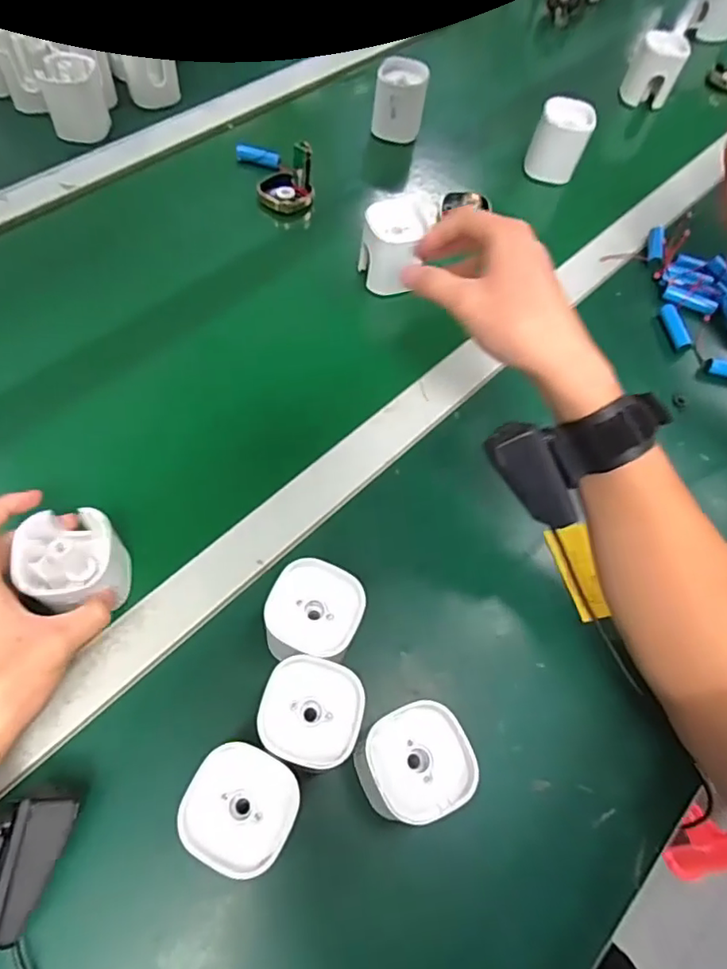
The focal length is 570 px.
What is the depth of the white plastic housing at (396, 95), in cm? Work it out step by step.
Endpoints: (406, 57), (392, 143)
Physical size ≈ 10.2 cm
Size in pixels = sqrt((406 - 392)^2 + (143 - 57)^2) = 87 px
Depth = focal length * physical size / size in pixels = 570 * 10.2 / 87 = 66.8 cm
